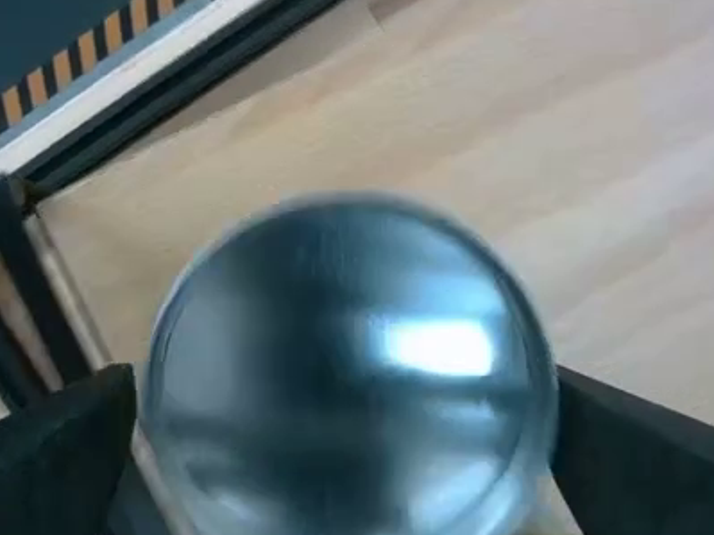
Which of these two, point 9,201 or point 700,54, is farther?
point 700,54

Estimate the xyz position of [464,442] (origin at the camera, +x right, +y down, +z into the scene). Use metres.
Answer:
(0.018, 0.030, 0.100)

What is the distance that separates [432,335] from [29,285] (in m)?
0.12

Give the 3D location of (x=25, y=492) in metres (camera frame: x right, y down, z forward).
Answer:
(-0.040, 0.027, 0.064)

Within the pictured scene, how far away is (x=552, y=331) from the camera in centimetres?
19.9

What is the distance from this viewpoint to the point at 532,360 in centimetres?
10.4

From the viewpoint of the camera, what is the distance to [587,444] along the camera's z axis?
9.4 centimetres

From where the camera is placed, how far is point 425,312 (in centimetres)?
10.3

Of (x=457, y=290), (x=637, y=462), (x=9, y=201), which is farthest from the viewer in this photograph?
(x=9, y=201)

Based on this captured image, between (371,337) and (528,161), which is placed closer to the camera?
(371,337)

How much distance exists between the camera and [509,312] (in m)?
0.10

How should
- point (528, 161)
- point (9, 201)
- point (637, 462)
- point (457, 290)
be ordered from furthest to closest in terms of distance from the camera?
1. point (528, 161)
2. point (9, 201)
3. point (457, 290)
4. point (637, 462)

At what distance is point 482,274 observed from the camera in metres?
0.10

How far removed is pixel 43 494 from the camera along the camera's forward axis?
68mm

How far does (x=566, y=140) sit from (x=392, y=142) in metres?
0.06

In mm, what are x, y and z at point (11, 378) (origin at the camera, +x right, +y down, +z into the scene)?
(-196, 63, 305)

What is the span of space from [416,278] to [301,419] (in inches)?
1.24

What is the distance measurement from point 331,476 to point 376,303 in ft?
0.10

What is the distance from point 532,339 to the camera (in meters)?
0.10

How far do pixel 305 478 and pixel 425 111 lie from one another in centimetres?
13.5

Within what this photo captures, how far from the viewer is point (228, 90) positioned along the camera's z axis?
32.6 centimetres

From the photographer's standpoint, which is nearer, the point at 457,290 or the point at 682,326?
the point at 457,290

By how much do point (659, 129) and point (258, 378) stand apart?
0.548 ft
